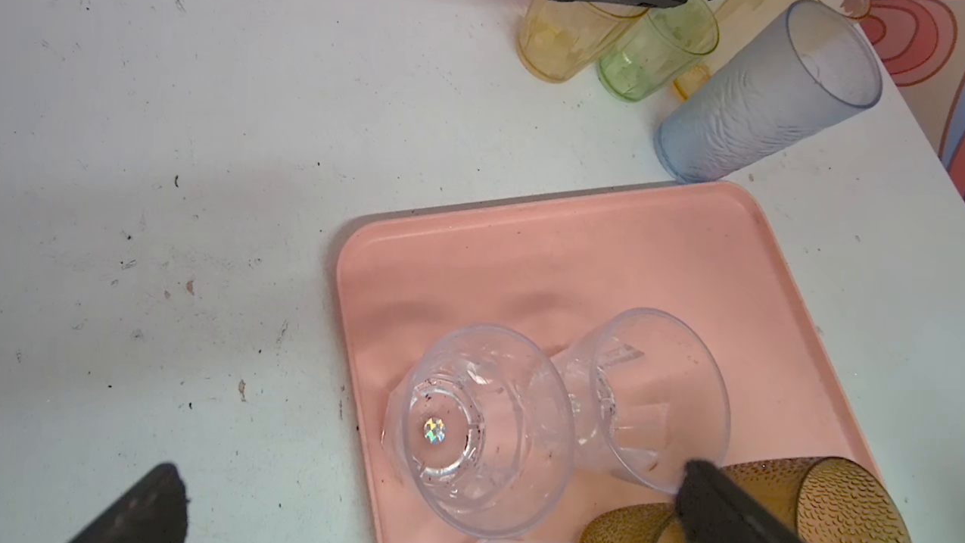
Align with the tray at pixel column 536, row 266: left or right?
right
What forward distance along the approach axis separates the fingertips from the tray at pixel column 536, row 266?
0.248 meters
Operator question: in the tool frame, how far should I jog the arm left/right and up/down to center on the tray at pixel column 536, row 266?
right: 0.077 meters; down: 0.114 meters
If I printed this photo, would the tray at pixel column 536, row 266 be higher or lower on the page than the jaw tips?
higher
